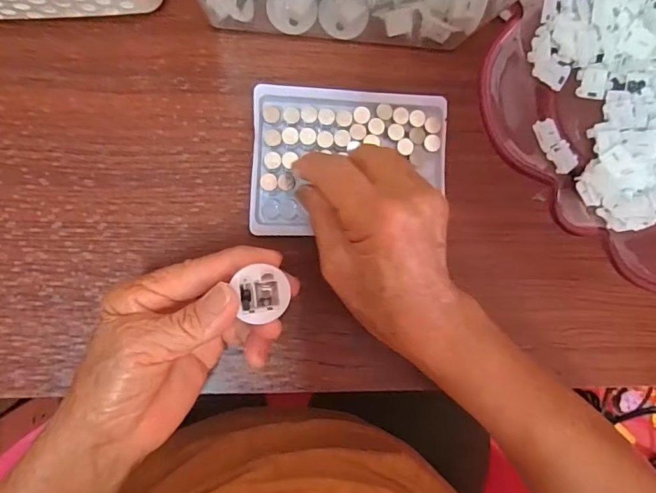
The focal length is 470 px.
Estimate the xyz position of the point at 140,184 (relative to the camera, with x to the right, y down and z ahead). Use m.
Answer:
(-0.123, -0.040, 0.306)

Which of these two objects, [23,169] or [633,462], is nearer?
[633,462]

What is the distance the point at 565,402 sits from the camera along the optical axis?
260mm

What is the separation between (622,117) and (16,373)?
0.437 m

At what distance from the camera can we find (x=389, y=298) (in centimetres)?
23.4

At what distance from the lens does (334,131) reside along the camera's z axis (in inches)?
12.18

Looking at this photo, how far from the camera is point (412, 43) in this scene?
320 mm

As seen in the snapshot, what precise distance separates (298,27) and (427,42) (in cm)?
8.8

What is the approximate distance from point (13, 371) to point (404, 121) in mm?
296

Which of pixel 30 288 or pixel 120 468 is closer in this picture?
pixel 120 468

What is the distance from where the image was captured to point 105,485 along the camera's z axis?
9.71 inches

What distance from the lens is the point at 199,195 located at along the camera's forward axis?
0.313m

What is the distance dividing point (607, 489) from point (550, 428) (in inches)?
1.90

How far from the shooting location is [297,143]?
30.7cm

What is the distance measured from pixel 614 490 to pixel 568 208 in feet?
0.554

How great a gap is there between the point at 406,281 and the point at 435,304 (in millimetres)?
23

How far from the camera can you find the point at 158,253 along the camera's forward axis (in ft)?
1.005

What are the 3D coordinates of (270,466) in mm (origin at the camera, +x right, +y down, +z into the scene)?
(-38, 146, 311)

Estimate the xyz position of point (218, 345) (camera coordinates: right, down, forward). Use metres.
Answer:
(-0.066, 0.060, 0.284)

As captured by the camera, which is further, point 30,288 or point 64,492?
point 30,288

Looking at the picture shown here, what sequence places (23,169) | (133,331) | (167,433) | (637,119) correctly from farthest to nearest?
1. (637,119)
2. (23,169)
3. (167,433)
4. (133,331)

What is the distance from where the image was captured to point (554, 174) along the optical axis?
325mm

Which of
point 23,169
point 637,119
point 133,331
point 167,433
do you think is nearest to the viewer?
point 133,331
